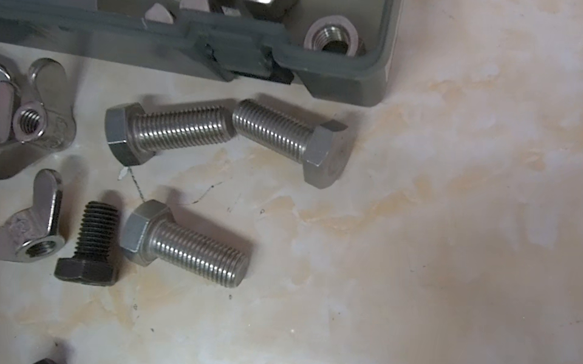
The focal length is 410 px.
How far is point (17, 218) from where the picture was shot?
20.9 cm

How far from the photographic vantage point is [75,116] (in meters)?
0.230

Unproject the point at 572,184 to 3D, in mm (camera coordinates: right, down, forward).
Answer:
(118, 0, 156)

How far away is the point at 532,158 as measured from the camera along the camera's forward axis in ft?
0.533

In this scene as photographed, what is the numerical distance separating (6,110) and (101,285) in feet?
0.299

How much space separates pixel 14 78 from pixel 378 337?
222 mm

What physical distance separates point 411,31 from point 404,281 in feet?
0.344

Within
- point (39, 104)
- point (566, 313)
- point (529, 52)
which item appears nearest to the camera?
point (566, 313)

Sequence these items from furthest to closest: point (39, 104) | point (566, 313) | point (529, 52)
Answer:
point (39, 104), point (529, 52), point (566, 313)

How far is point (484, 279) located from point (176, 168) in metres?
0.149

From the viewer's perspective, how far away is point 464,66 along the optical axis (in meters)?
0.177

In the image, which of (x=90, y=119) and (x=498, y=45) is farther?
(x=90, y=119)

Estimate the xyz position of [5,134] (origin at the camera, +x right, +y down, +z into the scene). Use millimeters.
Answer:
(-132, -19, 222)

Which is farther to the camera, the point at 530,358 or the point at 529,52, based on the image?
the point at 529,52

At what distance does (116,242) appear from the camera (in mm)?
210

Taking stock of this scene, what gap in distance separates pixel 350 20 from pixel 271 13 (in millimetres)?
39

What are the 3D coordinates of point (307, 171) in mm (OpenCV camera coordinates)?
(8, -3, 171)

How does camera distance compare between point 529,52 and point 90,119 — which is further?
point 90,119

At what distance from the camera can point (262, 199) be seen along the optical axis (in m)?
0.194

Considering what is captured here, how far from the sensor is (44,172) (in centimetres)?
20.9

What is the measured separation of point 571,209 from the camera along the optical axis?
0.154 meters

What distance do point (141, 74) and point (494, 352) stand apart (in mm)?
205

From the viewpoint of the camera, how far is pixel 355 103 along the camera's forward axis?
0.583 feet
